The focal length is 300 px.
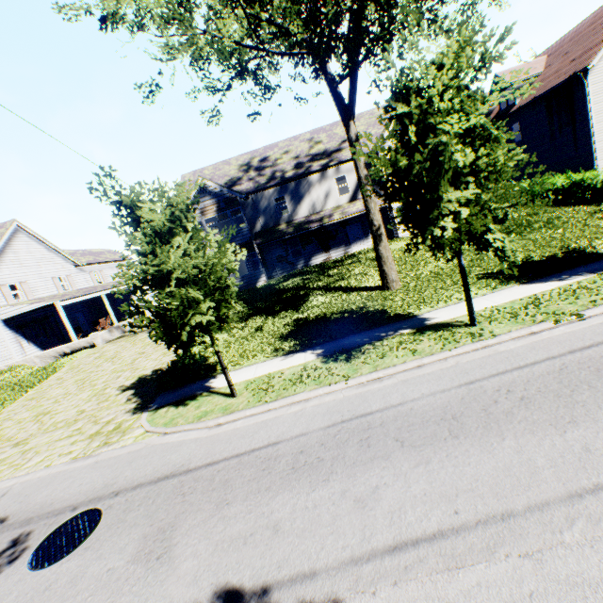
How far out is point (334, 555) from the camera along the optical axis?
3729 mm

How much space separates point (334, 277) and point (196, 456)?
1325cm

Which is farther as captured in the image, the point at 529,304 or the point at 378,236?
the point at 378,236

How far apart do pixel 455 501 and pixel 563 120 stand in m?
28.6

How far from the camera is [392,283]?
44.8ft

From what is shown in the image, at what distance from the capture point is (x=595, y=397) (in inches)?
189

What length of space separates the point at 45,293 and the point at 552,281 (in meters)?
35.3

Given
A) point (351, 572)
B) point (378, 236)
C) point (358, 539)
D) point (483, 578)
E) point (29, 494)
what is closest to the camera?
point (483, 578)

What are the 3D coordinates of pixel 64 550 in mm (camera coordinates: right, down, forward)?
(-4071, 4281, 5180)

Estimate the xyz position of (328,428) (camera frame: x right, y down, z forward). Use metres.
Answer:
(0.55, 2.60, 6.19)

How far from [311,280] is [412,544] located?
1619cm

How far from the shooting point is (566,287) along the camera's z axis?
880 cm

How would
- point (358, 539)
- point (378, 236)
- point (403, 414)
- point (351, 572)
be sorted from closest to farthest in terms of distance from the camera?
point (351, 572), point (358, 539), point (403, 414), point (378, 236)

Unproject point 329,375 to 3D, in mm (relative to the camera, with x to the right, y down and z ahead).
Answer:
(756, 2010, 8195)

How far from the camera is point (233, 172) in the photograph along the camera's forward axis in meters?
26.1

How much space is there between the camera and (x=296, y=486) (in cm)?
496

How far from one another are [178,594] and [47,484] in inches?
234

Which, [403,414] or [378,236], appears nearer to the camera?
[403,414]

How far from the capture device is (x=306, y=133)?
27.4 meters

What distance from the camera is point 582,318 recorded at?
688 centimetres

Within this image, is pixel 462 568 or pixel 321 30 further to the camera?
pixel 321 30

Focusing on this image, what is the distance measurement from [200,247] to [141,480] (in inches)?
210

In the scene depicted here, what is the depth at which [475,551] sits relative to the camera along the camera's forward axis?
330cm
